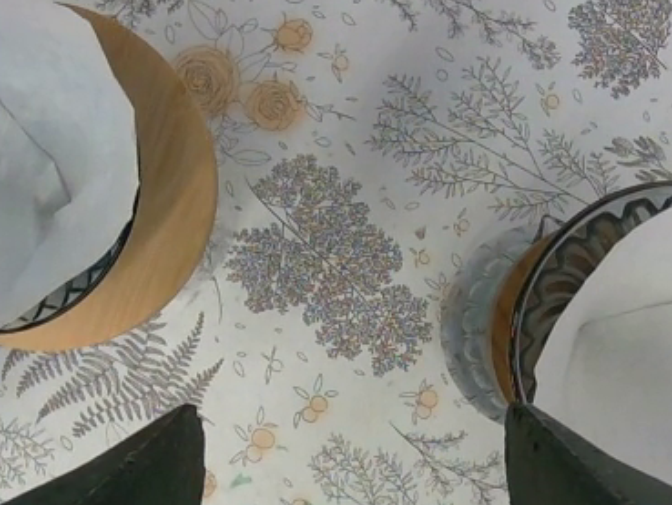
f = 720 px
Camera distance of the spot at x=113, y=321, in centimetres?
About 24.8 centimetres
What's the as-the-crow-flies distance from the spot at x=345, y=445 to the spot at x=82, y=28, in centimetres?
About 27.1 centimetres
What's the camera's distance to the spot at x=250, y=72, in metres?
About 0.403 metres
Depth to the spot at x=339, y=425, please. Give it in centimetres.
About 39.1 centimetres
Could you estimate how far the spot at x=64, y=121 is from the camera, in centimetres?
About 18.8 centimetres
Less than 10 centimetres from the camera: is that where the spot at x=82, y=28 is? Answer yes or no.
No
